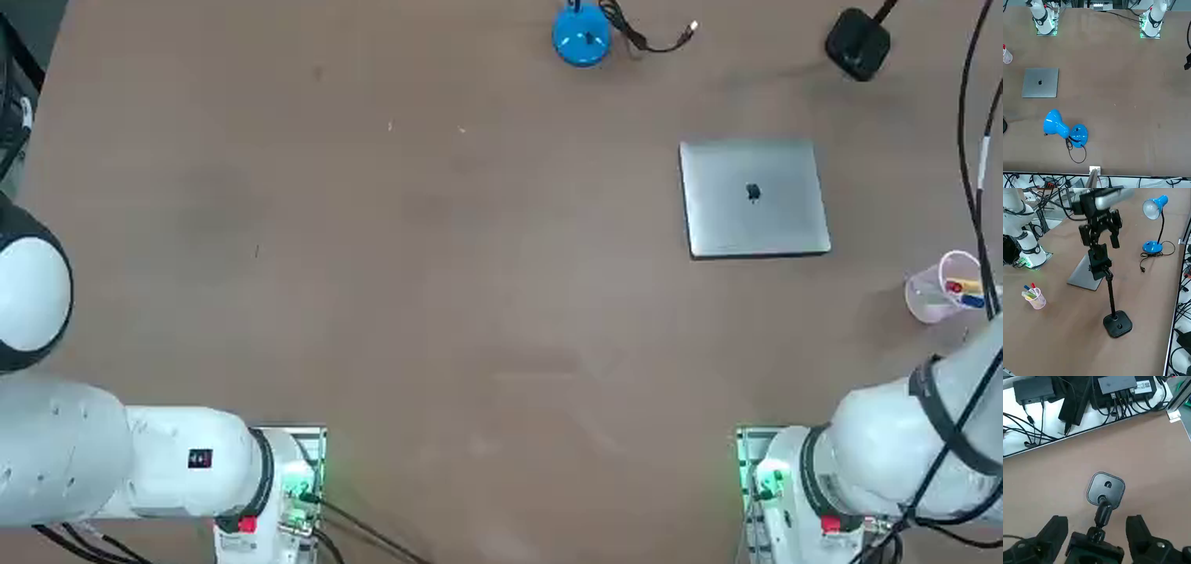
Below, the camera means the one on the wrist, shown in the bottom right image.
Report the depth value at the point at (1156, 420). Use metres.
Around 0.605 metres
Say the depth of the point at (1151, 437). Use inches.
Around 23.3 inches
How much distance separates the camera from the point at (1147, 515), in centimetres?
Around 54.3 centimetres
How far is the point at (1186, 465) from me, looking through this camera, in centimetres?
Around 57.2 centimetres
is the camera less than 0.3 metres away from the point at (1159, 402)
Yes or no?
No
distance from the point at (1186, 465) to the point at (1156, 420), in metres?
Around 0.219 metres
